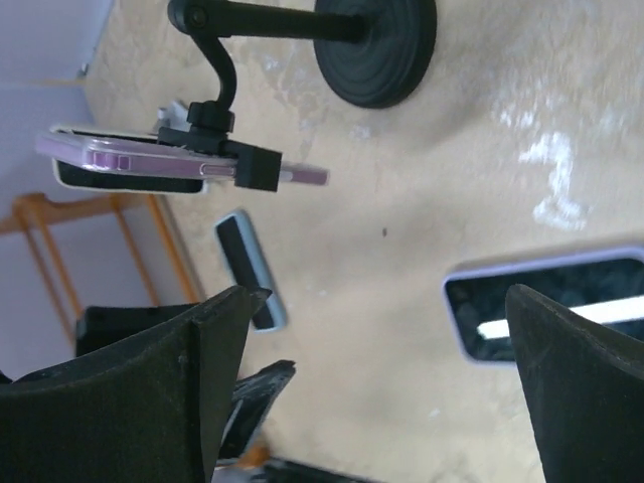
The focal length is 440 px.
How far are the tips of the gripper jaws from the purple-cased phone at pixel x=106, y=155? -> roughly 13.2 cm
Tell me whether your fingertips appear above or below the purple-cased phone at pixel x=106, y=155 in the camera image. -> below
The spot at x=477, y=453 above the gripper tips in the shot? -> no
